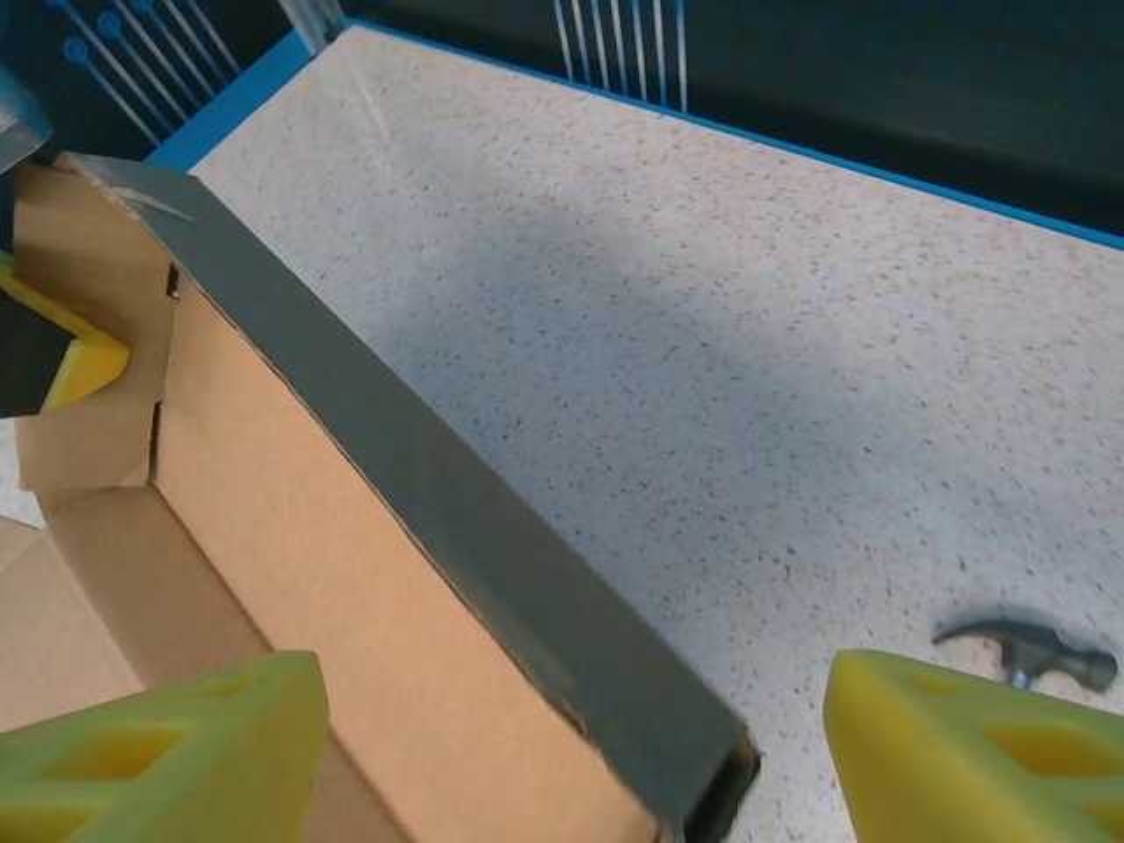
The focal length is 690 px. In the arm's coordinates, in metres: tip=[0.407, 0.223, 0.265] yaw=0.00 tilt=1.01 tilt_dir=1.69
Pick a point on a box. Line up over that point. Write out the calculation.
Box: pixel (259, 492)
Going straight down, the gripper lands at: (621, 731)
Offset right in the picture ≈ -0.153 m
Offset up in the picture ≈ 0.102 m
Picture right, in the arm's axes = (cos(yaw), sin(yaw)) = (cos(0.00), sin(0.00)) = (1.000, 0.000)
Picture up, in the arm's axes = (-sin(yaw), cos(yaw)) = (0.000, 1.000)
Move = offset right · picture right + offset up · picture up = -0.153 · (1.000, 0.000) + 0.102 · (0.000, 1.000) = (-0.153, 0.102) m
Target = tip + move = (0.407, 0.223) + (-0.153, 0.102) = (0.254, 0.325) m
Length of the move = √((-0.153)² + 0.102²) = 0.184 m
Lined up before moving (within 0.02 m)? 0.184 ≥ 0.02, so no
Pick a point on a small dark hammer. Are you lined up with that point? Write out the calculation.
Small dark hammer: pixel (1031, 648)
Going straight down, the gripper lands at: (621, 731)
Offset right in the picture ≈ 0.153 m
Offset up in the picture ≈ 0.049 m
Picture right, in the arm's axes = (cos(yaw), sin(yaw)) = (cos(0.00), sin(0.00)) = (1.000, 0.000)
Picture up, in the arm's axes = (-sin(yaw), cos(yaw)) = (0.000, 1.000)
Move = offset right · picture right + offset up · picture up = 0.153 · (1.000, 0.000) + 0.049 · (0.000, 1.000) = (0.153, 0.049) m
Target = tip + move = (0.407, 0.223) + (0.153, 0.049) = (0.560, 0.272) m
Length of the move = √(0.153² + 0.049²) = 0.161 m
Lined up (within 0.02 m)? 0.161 ≥ 0.02, so no
